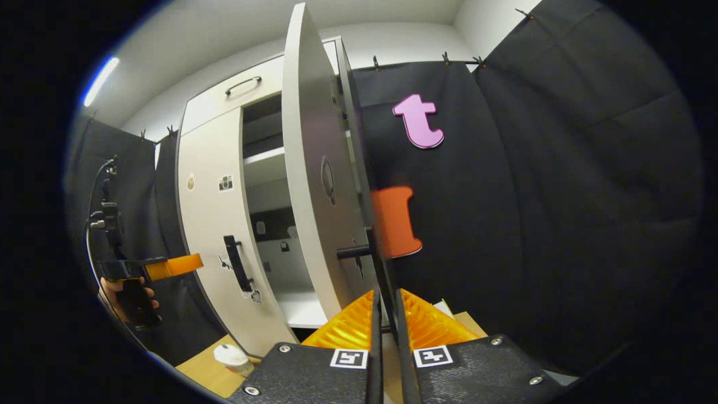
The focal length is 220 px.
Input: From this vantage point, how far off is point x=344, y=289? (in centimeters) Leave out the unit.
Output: 17.1
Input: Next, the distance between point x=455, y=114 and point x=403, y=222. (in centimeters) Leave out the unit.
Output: 54.4
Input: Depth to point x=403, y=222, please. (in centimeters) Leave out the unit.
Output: 74.4
